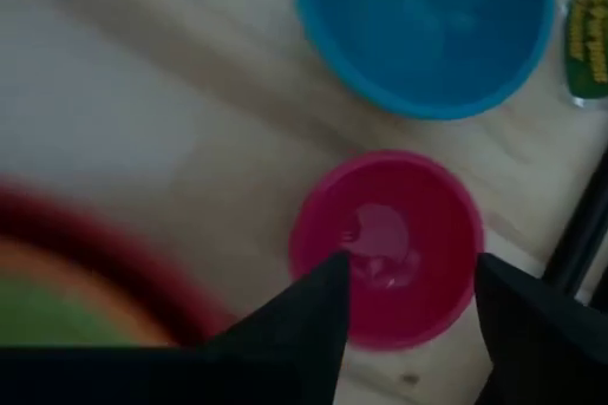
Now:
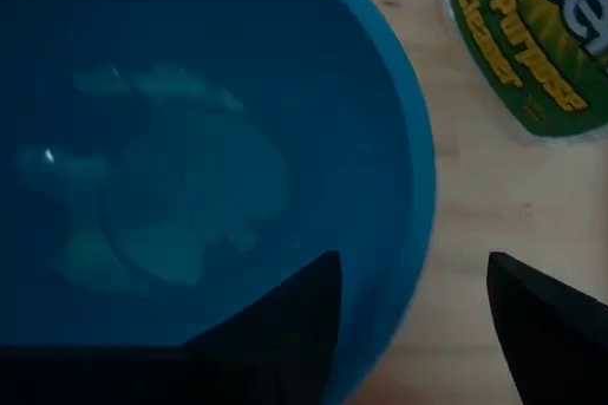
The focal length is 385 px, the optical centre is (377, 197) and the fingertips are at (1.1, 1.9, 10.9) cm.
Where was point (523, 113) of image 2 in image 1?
[575, 79]
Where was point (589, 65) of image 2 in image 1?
out of view
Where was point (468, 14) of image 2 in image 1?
[575, 11]
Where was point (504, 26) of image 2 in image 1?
[591, 23]
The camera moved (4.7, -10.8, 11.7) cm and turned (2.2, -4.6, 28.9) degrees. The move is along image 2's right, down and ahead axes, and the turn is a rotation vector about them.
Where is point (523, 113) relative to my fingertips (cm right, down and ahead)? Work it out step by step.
Same point in image 1: (575, 79)
Lens distortion: small
Without the rotation = (575, 79) rotated by (-2.2, 4.6, -28.9) degrees = (529, 0)
Parallax in y = 0 - 113 = -113 px
Pixels from centre = 0 - 197 = -197 px
Depth = (focal length * move down - pixels from centre * move ahead) / parallax = (385 * (-10.8) - (-197) * 11.7) / (-113) = (-4158 - (-2304.9)) / (-113) = -1853.1 / (-113) = 16.4 cm
Right of the camera = (x - centre x) * depth / focal length = (523 - 377) * 16.4 / 385 = 6.2 cm
Down from the camera = (y - centre y) * depth / focal length = (113 - 197) * 16.4 / 385 = -3.6 cm
Offset = (right, down, depth) - fingertips = (6.2, -3.6, 16.4) - (1.1, 1.9, 10.9) = (5.1, -5.5, 5.5) cm
Between the fingers? no
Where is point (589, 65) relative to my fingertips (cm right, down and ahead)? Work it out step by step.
Same point in image 1: out of view, so can't triangulate
Estimated depth ~ 12.2 cm
Right of the camera = (x - centre x) * depth / focal length = (589 - 377) * 12.2 / 385 = 6.7 cm
Down from the camera = (y - centre y) * depth / focal length = (65 - 197) * 12.2 / 385 = -4.2 cm
Offset = (right, down, depth) - fingertips = (6.7, -4.2, 12.2) - (1.1, 1.9, 10.9) = (5.6, -6.1, 1.3) cm
Between the fingers? no
